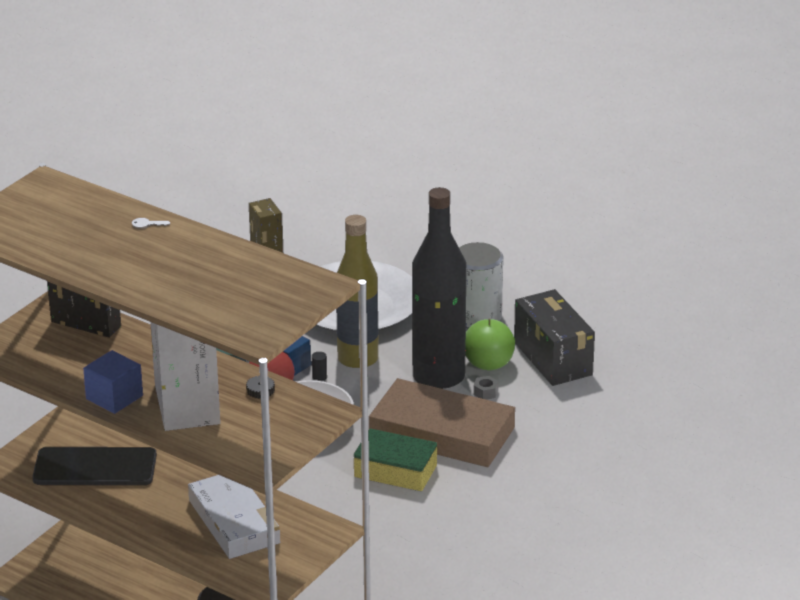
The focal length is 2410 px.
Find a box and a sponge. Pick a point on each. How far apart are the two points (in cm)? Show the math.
Box: pixel (445, 420), depth ≈ 329.7 cm
Sponge: pixel (398, 460), depth ≈ 321.7 cm
Difference in the image plane ≈ 8.1 cm
Depth difference = 329.7 - 321.7 = 8.0 cm
Total distance = √(difference in the image plane² + depth difference²) = √(8.1² + 8.0²) = 11.4 cm
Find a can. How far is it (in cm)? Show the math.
Location: (483, 282)
Edge pixels: (480, 242), (486, 318)
Span in pixels = √((486 - 480)² + (318 - 242)²) = 76 px
Real span ≈ 11.1 cm
Depth = focal length × real span / span in pixels = 2410 × 11.1 / 76 = 352.0 cm
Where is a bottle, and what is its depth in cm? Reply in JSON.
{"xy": [349, 311], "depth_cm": 341.5}
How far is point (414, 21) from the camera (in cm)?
438.6
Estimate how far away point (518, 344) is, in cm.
350.4
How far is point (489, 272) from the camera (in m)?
3.493
